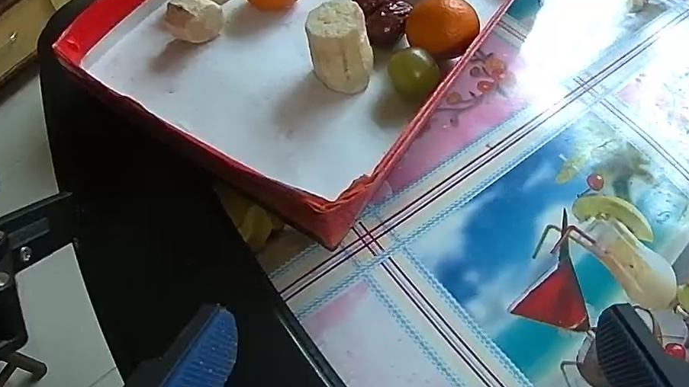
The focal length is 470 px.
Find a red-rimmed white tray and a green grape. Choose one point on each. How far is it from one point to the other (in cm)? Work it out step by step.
Red-rimmed white tray: pixel (243, 97), depth ≈ 21.5 cm
Green grape: pixel (413, 70), depth ≈ 20.8 cm
Gap across the image ≈ 8.2 cm
Depth gap = 21.5 - 20.8 = 0.7 cm
Total distance = √(gap across the image² + depth gap²) = √(8.2² + 0.7²) = 8.2 cm
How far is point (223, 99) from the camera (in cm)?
21.4
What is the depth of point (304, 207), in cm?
15.7
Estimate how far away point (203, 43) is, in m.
0.234
